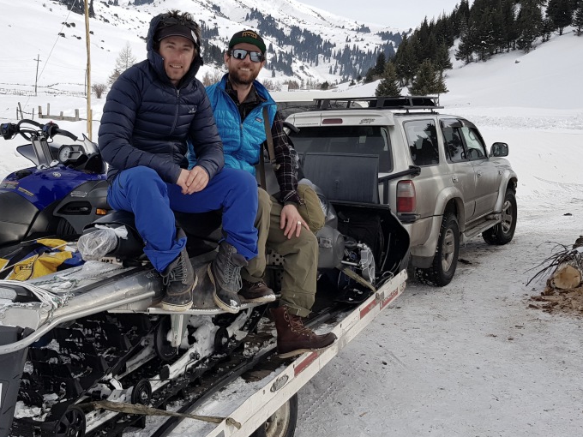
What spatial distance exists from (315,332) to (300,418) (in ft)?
1.97

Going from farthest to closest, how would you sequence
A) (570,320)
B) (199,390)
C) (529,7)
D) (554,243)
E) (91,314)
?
(529,7) → (554,243) → (570,320) → (199,390) → (91,314)

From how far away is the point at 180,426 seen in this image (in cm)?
252

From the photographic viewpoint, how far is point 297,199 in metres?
3.72

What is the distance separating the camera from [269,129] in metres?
3.76

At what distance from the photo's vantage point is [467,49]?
59.3 m

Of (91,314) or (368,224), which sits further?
(368,224)

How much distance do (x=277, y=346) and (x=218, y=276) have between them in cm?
80

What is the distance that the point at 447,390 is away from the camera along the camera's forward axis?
14.0 feet

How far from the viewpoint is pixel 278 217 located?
3.65 metres

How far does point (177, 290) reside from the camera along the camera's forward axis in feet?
8.54

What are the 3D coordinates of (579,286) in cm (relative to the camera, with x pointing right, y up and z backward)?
(301, -72, -626)

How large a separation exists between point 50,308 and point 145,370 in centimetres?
94

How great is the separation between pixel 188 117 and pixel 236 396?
1.44 m

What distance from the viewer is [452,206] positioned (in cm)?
689

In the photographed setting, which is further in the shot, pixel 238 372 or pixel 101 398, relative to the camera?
pixel 238 372

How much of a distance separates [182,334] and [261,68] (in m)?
1.88

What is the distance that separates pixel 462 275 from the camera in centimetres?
721

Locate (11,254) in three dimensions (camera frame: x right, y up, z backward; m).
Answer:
(-1.69, -0.21, -3.37)

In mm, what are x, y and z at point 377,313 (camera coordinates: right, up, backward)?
(643, -713, -4391)

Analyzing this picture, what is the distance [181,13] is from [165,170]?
88cm

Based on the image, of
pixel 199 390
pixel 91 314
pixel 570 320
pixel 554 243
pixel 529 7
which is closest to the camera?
pixel 91 314

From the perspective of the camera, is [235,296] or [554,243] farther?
[554,243]
